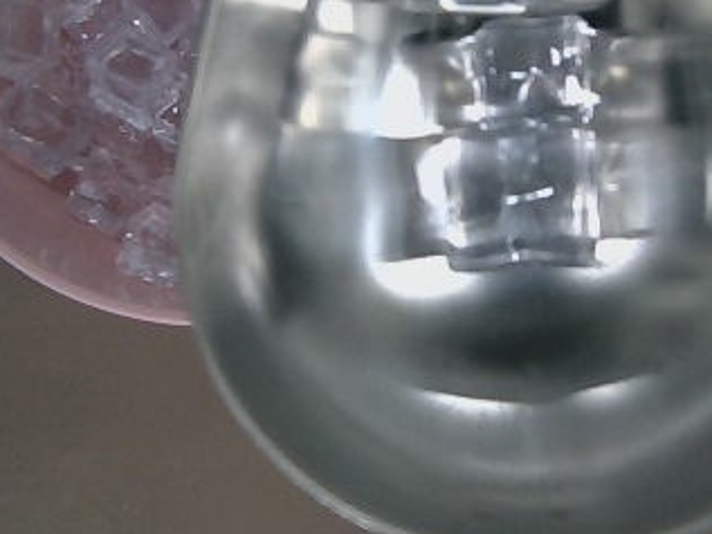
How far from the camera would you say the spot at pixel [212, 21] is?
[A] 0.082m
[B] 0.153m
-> B
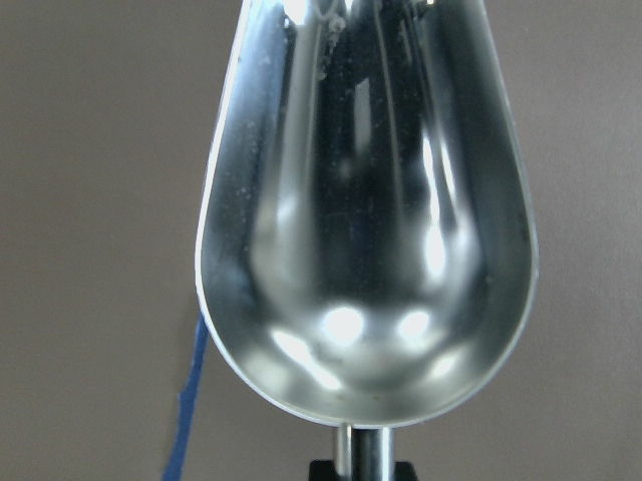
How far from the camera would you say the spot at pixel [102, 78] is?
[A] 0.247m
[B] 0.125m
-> A
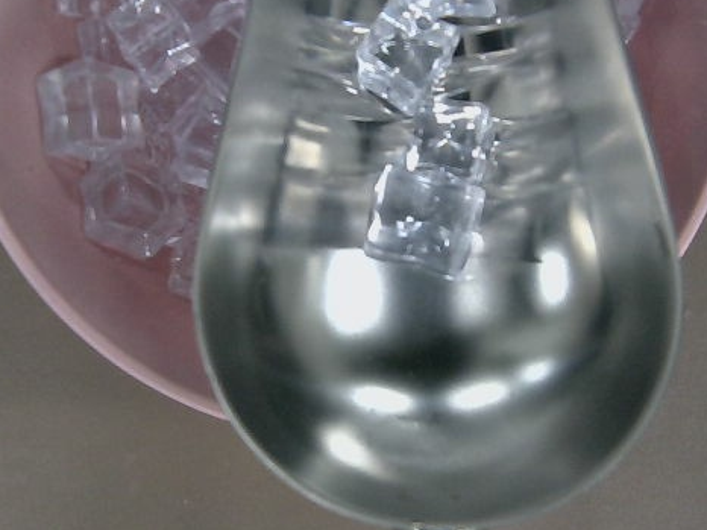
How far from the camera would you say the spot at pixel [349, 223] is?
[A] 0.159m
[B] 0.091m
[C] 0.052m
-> A
